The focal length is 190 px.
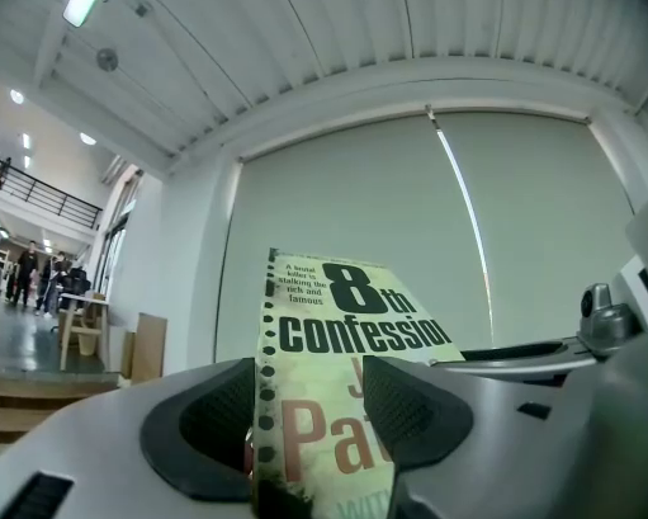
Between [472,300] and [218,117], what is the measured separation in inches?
99.23

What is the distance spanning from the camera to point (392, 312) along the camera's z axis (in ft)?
0.485

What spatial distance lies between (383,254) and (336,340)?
3.221ft

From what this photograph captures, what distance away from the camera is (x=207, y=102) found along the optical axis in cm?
131.5

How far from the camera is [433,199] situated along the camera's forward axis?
1025 millimetres

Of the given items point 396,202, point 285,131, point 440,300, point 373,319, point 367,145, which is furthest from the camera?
point 285,131

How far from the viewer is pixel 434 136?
44.41 inches

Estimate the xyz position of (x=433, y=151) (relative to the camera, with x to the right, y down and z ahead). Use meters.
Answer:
(0.735, -0.716, 1.101)

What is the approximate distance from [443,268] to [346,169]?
0.896m

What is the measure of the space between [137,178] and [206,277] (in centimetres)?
521.3

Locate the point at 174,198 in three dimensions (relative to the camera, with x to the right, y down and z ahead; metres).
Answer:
(-1.642, -0.688, 1.712)

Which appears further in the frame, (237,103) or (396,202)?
(237,103)

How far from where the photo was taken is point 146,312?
1.372m

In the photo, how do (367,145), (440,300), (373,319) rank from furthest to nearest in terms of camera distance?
(367,145) > (440,300) > (373,319)

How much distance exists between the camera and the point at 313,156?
1.428 m

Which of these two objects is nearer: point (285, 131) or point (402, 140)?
point (402, 140)

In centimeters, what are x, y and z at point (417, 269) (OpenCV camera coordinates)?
(49.2, 5.2, 95.7)

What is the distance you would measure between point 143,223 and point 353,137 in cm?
271.5

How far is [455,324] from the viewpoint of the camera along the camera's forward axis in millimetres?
815

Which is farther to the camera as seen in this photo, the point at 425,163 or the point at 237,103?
the point at 237,103

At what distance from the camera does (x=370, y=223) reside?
1.116 metres

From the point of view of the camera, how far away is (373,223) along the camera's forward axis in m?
1.112

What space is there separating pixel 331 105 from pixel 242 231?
125.4 cm
